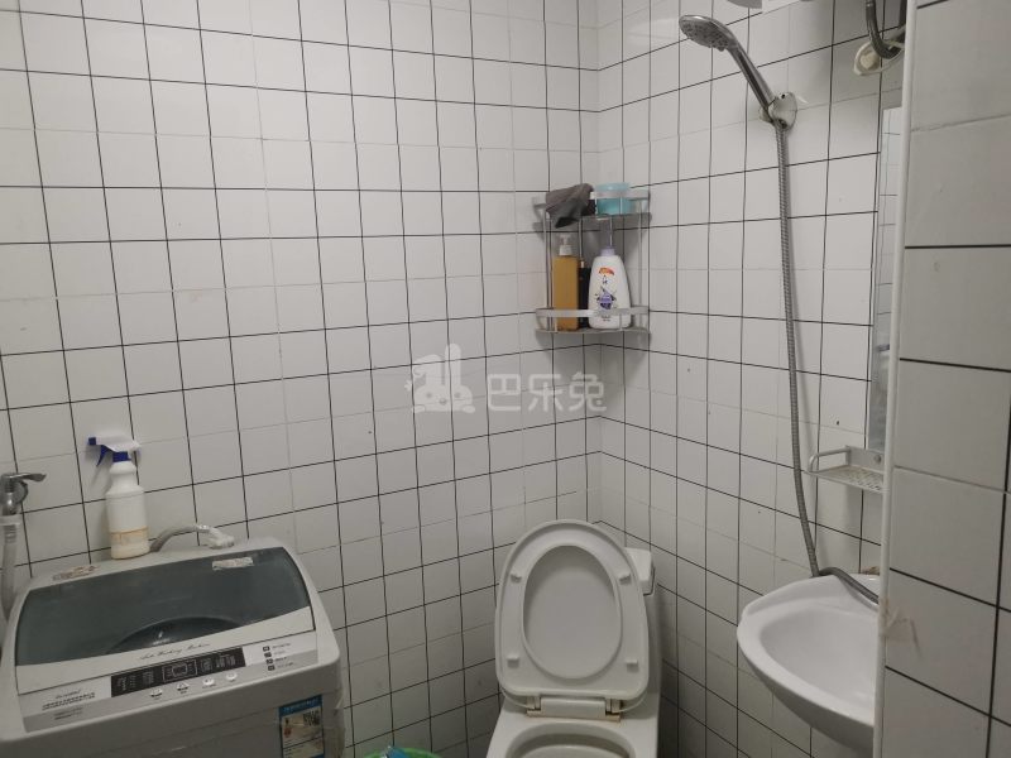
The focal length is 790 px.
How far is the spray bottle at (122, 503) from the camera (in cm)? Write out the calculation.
Opposite edges: (111, 432), (136, 557)
Real span ≈ 24.5 cm
Span in pixels = √((136 − 111)² + (557 − 432)²) = 127 px
Distance = focal length × real span / span in pixels = 790 × 24.5 / 127 = 152.4 cm
